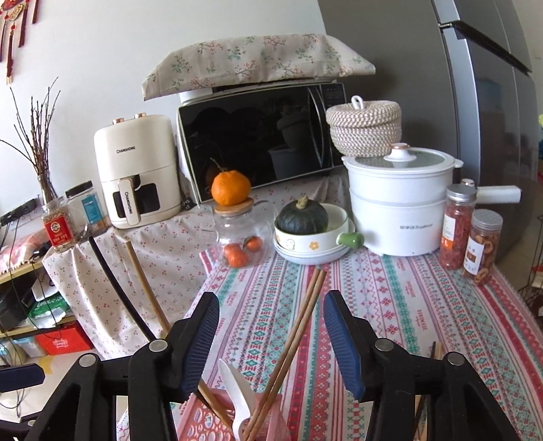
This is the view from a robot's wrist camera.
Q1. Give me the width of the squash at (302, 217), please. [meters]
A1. 0.100

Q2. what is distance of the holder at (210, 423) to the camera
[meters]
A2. 0.174

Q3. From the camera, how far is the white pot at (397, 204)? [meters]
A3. 0.400

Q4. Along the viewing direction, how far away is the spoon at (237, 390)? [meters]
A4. 0.155

